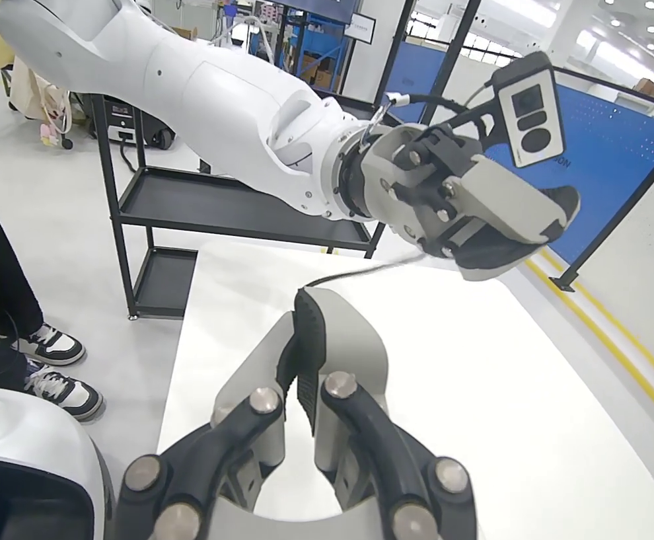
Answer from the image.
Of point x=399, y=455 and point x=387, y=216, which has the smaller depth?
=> point x=399, y=455
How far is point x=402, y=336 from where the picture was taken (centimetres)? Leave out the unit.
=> 44.7
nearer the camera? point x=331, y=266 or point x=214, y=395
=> point x=214, y=395
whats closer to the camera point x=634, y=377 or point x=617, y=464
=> point x=617, y=464
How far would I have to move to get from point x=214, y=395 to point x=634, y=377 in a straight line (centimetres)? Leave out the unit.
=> 169.8
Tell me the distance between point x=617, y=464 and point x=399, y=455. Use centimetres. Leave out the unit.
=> 50.7
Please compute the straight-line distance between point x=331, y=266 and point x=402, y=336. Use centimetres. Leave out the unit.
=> 16.0
